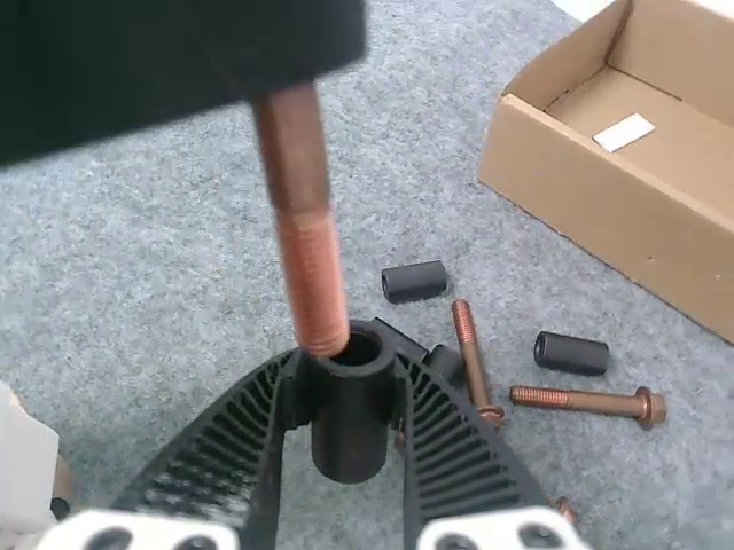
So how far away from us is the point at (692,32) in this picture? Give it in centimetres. 36.7
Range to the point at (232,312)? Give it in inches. 11.2
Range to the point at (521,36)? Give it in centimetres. 43.9
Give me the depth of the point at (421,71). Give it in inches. 15.9
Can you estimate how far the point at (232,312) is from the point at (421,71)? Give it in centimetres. 24.3
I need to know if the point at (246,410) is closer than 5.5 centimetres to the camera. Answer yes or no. No.
